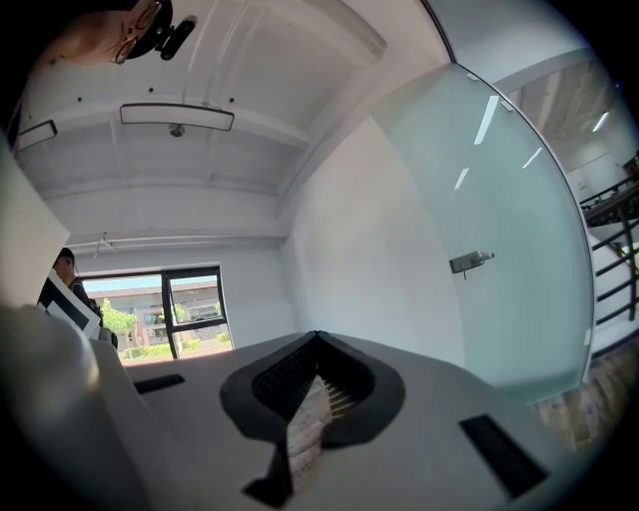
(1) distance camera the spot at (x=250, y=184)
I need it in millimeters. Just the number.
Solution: 2574
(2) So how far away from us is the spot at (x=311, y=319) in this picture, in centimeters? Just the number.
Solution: 201
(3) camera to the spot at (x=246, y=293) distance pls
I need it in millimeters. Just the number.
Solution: 2143
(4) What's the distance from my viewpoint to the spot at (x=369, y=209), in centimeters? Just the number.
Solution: 123
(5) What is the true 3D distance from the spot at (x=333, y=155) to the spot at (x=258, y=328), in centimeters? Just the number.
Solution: 254
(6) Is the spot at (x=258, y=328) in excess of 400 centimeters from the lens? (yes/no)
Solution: No.
